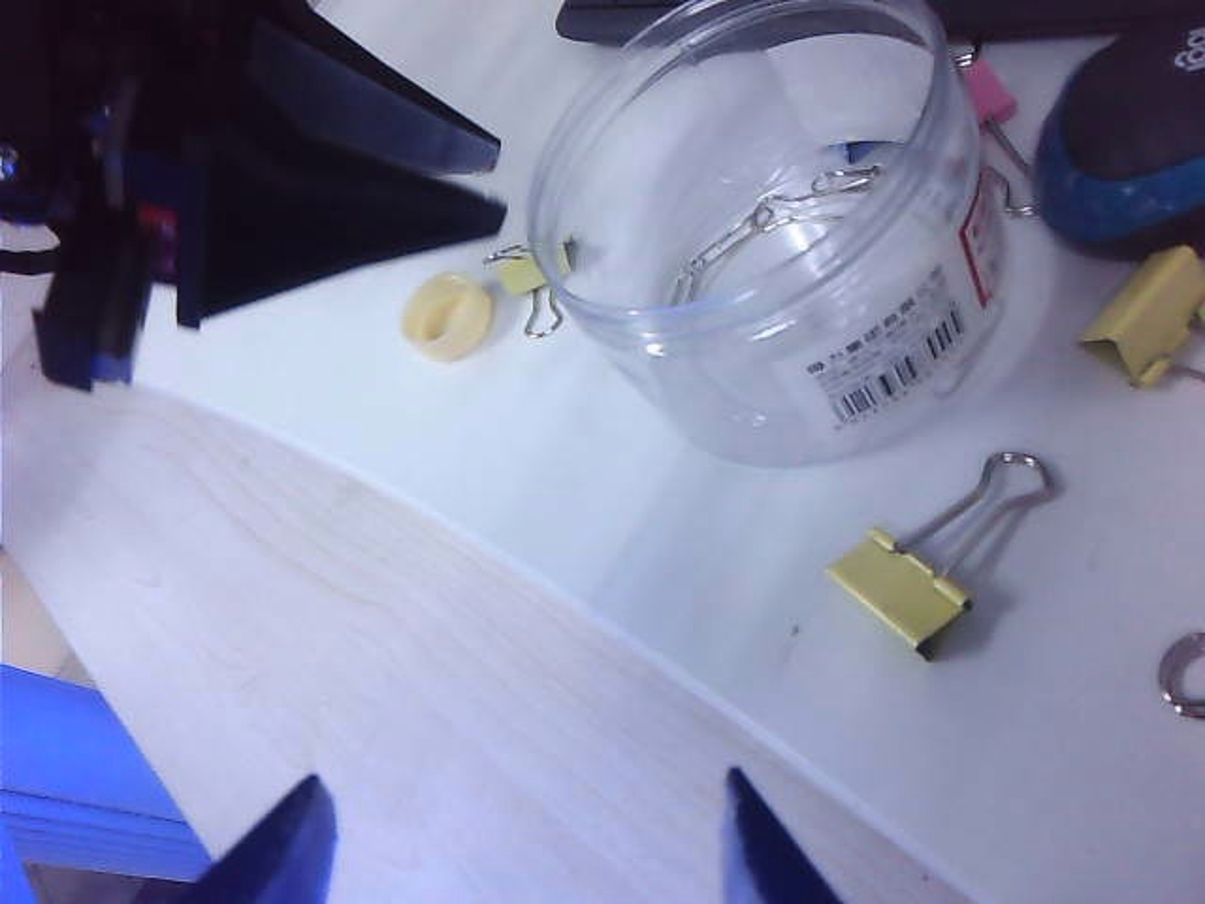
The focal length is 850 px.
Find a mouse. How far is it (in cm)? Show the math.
Location: (1119, 168)
Opposite edges: (1119, 38), (1119, 257)
Size in the image = 257 − 38 = 219 px
True size ≈ 4.6 cm
Depth = focal length × true size ÷ size in the image = 850 × 4.6 ÷ 219 = 17.9 cm
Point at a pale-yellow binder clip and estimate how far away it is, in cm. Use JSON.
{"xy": [914, 594], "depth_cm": 17.7}
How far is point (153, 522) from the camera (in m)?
0.47
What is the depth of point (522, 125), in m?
0.36
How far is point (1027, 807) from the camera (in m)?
0.16
